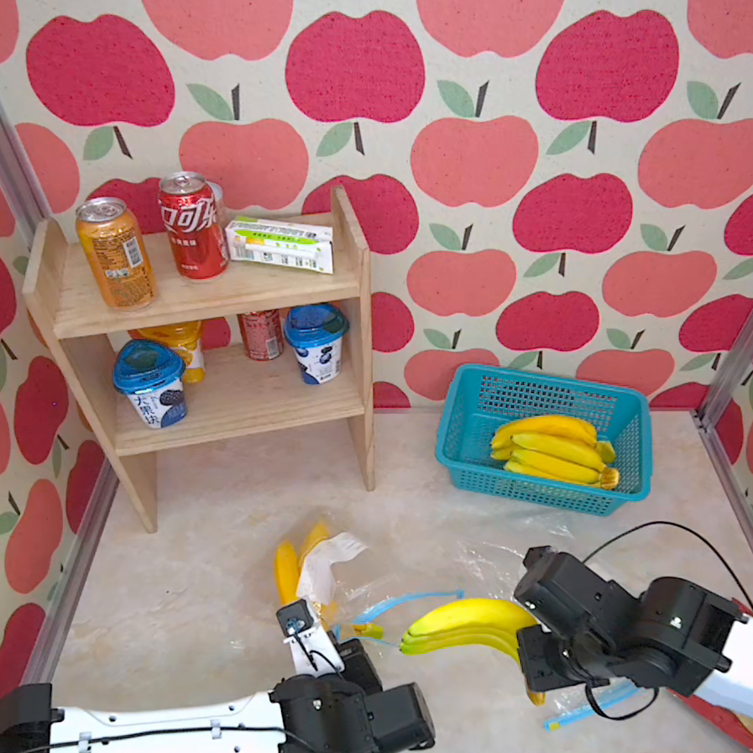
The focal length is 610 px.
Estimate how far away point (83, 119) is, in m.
0.86
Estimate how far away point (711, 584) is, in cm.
99.2
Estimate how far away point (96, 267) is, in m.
0.70
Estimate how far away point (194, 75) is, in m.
0.82
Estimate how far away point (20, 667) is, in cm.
95.2
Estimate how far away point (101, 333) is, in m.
0.74
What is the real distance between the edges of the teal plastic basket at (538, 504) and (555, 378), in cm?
26.0
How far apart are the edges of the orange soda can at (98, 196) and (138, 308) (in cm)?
12.4
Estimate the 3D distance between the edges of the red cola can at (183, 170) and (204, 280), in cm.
12.6
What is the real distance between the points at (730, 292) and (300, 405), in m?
0.77
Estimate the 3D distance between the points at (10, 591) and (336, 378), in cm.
58.0
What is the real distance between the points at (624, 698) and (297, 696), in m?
0.52
